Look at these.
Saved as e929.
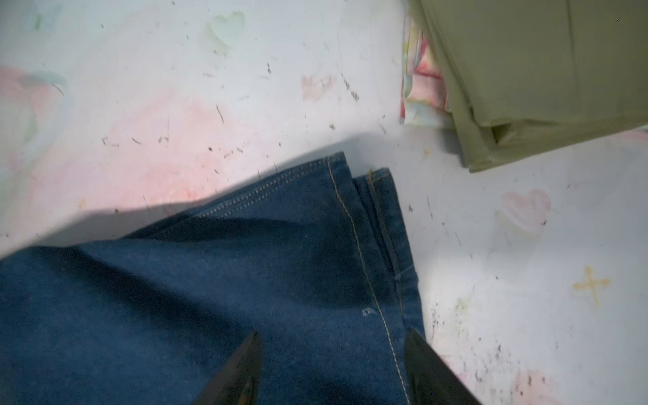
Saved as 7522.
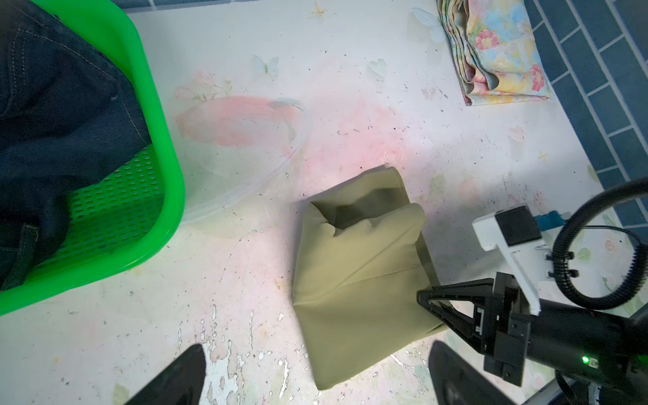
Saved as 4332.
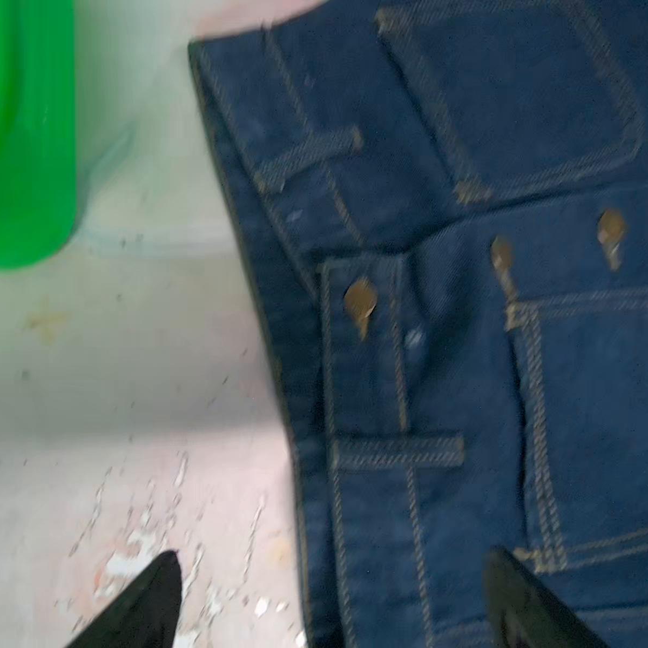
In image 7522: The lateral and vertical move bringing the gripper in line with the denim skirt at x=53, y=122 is 265 mm left and 66 mm up.
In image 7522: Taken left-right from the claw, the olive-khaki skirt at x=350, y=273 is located 48 mm right.
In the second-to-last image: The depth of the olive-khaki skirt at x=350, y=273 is 304 mm.
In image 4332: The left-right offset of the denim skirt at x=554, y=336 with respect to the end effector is 116 mm right.
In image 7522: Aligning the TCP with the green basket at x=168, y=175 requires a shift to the left.
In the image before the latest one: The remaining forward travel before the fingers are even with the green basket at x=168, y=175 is 143 mm.
